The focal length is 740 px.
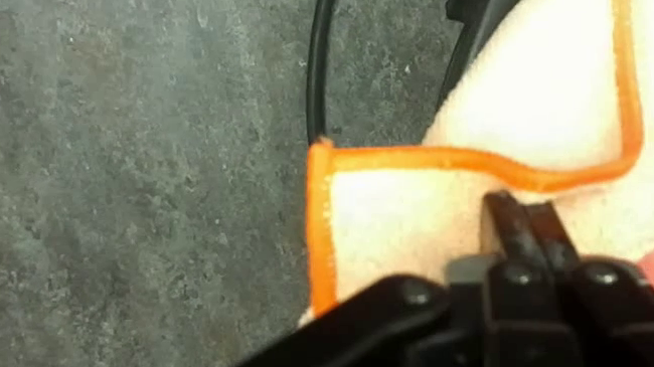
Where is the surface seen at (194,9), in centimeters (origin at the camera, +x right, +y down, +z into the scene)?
(-20.9, -27.7, 117.5)

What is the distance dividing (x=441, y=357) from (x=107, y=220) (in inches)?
48.76

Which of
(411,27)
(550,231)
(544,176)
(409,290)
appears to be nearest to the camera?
(409,290)

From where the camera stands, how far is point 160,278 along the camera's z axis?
4.374 feet

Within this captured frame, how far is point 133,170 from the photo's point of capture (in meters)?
1.266

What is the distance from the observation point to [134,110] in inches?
48.46

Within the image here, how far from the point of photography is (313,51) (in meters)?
1.185

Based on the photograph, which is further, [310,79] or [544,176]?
[310,79]

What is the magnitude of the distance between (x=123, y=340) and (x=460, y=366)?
1.333 meters

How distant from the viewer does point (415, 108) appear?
1221mm

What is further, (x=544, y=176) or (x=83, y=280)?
(x=83, y=280)

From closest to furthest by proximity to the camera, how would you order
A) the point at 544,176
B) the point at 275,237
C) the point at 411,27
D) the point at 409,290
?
the point at 409,290
the point at 544,176
the point at 411,27
the point at 275,237

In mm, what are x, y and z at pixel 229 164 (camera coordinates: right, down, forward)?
(-163, -33, 1262)

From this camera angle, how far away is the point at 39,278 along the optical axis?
1332mm

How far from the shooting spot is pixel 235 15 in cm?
117.9

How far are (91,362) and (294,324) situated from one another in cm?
37.5

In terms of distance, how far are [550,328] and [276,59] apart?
1.126 m

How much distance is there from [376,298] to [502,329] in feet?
0.077

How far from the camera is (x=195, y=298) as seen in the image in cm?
134.6

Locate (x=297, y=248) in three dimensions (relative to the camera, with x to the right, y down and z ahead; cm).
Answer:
(-5.1, 11.5, 131.4)

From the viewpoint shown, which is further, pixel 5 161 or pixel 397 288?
pixel 5 161

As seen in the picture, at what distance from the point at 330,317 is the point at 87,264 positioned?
1284 mm

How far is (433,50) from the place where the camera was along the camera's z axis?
119.0cm
